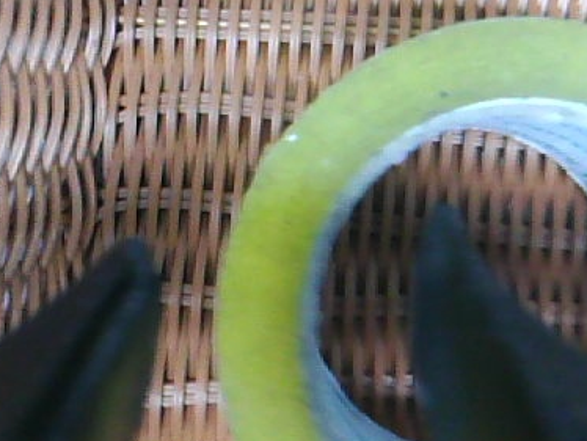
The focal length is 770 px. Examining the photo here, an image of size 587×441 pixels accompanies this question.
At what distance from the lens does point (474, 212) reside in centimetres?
19.8

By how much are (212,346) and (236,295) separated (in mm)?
60

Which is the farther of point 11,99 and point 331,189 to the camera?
point 11,99

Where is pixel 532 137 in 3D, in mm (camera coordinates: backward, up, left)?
(-186, 20, -58)

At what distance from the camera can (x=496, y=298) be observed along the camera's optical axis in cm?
10.3

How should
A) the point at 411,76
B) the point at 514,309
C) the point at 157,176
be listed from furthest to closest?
the point at 157,176 > the point at 411,76 > the point at 514,309

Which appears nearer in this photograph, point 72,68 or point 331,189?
point 331,189

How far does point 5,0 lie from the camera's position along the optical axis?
163 millimetres

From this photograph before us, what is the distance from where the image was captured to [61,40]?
0.180 meters

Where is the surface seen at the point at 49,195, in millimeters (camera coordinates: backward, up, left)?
(-183, 6, 57)

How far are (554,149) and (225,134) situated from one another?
8.3 centimetres

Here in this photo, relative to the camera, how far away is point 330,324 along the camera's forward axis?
0.653 ft

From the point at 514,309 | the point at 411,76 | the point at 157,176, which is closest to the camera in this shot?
the point at 514,309

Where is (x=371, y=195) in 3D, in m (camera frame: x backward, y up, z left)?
(-0.198, 0.006, -0.020)

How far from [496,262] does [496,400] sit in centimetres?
10.8

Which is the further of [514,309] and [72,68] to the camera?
[72,68]

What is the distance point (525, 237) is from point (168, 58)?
0.102 meters

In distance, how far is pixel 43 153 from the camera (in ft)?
0.589

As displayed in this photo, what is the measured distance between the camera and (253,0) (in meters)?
0.196

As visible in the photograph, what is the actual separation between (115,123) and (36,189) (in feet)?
0.092

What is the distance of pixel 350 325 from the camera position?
19.9 centimetres

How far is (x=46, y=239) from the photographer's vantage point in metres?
0.185
